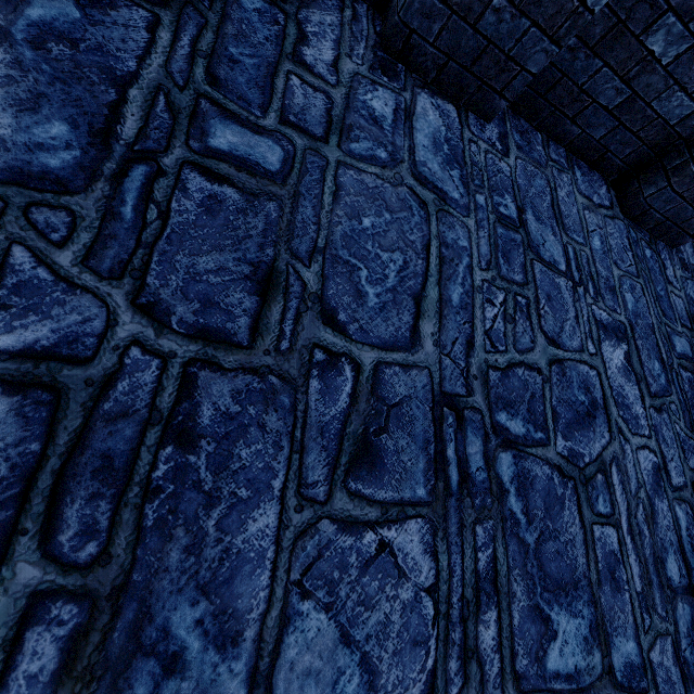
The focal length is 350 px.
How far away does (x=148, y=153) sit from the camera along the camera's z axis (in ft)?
4.20

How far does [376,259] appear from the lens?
1.66m

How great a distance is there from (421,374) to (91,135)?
1.54 meters

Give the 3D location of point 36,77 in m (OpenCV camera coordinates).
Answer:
(-1.05, -0.91, 1.18)

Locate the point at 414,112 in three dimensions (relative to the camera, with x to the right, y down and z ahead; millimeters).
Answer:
(428, -1483, 2191)

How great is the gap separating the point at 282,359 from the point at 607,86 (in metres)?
3.33

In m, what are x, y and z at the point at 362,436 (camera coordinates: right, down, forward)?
(0.06, 0.35, 1.35)

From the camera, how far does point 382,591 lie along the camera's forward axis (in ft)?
3.96

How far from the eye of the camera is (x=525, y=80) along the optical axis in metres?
2.32

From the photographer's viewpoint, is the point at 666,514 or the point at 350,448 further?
the point at 666,514

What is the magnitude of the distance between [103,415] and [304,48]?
2067mm

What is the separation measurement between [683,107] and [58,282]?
4.30 metres

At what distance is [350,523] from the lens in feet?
4.02

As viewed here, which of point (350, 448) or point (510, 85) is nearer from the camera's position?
point (350, 448)

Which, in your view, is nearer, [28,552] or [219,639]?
[28,552]

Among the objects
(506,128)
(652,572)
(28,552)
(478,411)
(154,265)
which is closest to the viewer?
(28,552)

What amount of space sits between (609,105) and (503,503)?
10.6 ft

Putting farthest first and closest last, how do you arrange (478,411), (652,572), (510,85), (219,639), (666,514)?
(510,85) → (666,514) → (652,572) → (478,411) → (219,639)

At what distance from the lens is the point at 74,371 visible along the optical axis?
99cm

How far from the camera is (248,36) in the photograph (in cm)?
171

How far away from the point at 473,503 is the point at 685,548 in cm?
179

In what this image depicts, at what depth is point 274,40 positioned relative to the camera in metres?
1.78

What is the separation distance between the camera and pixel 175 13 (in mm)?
1534
